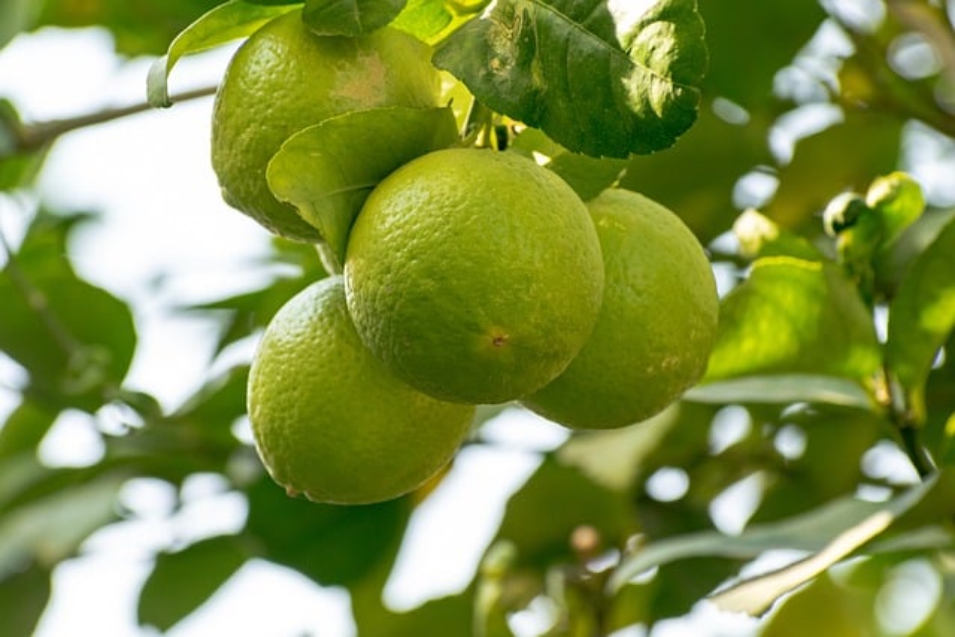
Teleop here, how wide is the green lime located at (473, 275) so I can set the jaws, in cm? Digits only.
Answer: 5.7
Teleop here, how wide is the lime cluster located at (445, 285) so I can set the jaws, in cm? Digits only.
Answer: 12.1
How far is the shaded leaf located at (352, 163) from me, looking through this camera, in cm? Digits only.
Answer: 49.7
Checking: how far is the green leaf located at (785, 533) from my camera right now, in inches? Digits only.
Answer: 24.5
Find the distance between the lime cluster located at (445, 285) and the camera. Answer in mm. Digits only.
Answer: 473
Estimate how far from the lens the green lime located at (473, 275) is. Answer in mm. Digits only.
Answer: 473
